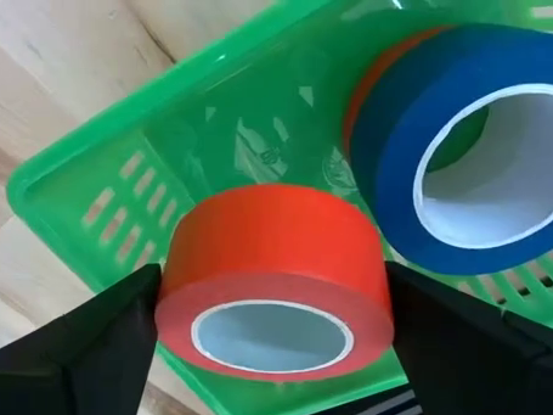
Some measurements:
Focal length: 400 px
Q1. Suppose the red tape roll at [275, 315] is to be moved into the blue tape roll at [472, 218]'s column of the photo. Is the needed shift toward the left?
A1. no

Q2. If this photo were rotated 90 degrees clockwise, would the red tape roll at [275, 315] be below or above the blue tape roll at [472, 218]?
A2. above

